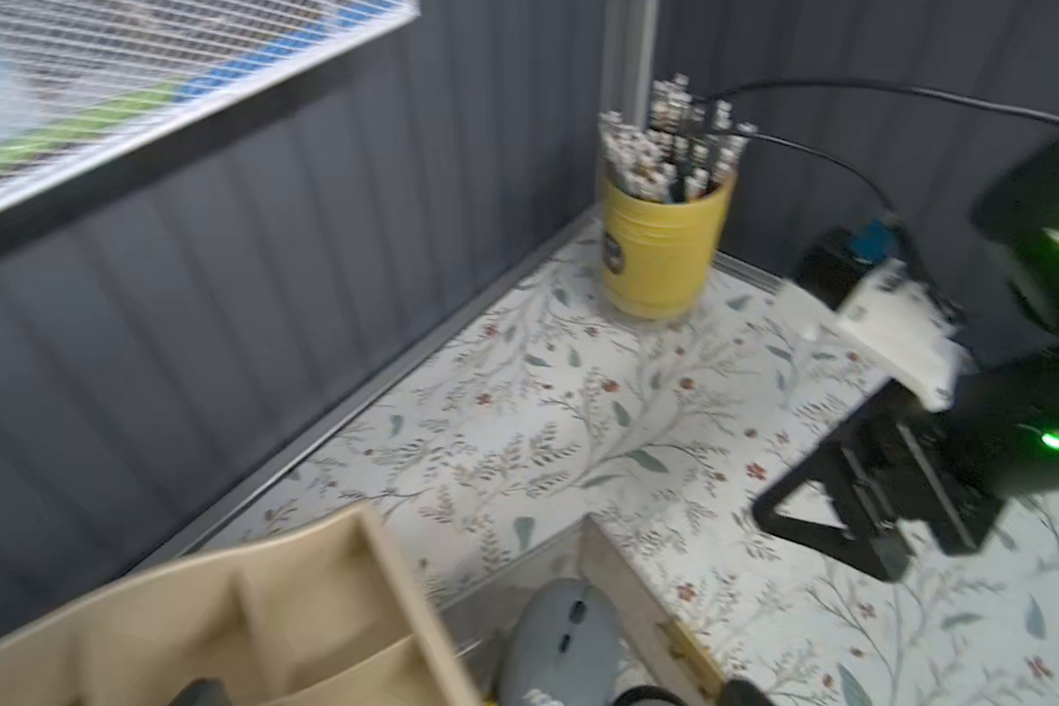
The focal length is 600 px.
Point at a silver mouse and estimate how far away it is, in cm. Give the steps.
Pixel: (566, 650)
Edge pixels: (506, 648), (610, 700)
Span in the image = √((610 − 506)² + (700 − 648)²) = 116 px
Actual span ≈ 6.1 cm
Distance from the camera = focal length × actual span ÷ span in the image = 600 × 6.1 ÷ 116 = 31.6 cm
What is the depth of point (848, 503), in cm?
28.2
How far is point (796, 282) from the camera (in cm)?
30.9
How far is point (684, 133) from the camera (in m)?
0.533
